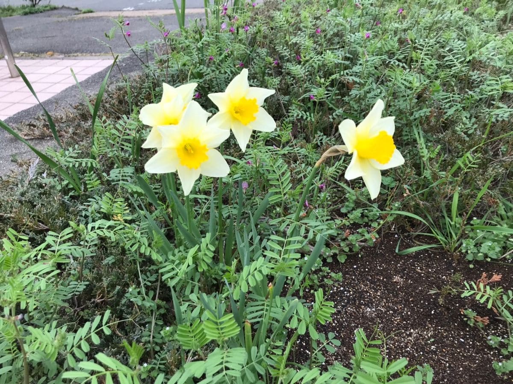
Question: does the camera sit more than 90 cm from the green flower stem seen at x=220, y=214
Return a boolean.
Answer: False

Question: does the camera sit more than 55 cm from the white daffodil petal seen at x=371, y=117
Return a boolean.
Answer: False

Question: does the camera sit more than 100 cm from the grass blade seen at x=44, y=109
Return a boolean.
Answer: False

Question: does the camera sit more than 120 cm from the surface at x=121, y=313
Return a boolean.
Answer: False

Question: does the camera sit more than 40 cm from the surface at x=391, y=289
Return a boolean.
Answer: True

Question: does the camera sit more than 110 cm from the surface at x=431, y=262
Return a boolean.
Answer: False

